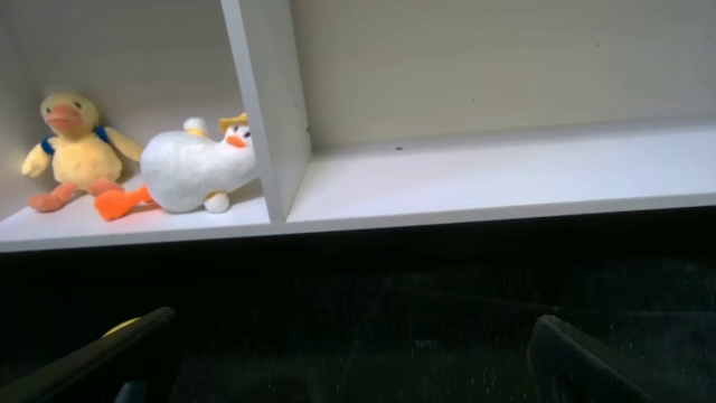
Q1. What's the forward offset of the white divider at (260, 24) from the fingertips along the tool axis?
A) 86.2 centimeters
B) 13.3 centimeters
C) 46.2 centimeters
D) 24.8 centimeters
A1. D) 24.8 centimeters

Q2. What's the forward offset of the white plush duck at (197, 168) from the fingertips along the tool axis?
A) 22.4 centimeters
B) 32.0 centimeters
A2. A) 22.4 centimeters

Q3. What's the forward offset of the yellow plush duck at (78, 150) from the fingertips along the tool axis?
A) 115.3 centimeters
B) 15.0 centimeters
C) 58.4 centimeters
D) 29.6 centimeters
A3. D) 29.6 centimeters

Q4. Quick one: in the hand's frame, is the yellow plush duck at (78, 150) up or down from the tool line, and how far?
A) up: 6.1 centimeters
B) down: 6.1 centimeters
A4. B) down: 6.1 centimeters

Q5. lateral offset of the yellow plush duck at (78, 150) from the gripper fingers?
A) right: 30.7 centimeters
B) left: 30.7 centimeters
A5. B) left: 30.7 centimeters

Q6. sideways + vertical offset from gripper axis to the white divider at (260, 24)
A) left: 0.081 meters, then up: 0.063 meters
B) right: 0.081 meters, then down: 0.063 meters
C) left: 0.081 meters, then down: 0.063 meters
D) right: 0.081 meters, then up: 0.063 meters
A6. A) left: 0.081 meters, then up: 0.063 meters

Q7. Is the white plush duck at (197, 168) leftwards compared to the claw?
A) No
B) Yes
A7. B) Yes

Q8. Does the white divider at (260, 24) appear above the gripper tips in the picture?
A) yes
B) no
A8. A) yes

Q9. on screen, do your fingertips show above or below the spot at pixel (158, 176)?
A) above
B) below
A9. B) below

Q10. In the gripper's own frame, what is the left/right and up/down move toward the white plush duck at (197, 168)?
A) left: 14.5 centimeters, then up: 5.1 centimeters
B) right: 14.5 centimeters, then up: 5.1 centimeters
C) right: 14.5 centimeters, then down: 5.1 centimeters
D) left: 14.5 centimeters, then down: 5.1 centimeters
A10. D) left: 14.5 centimeters, then down: 5.1 centimeters

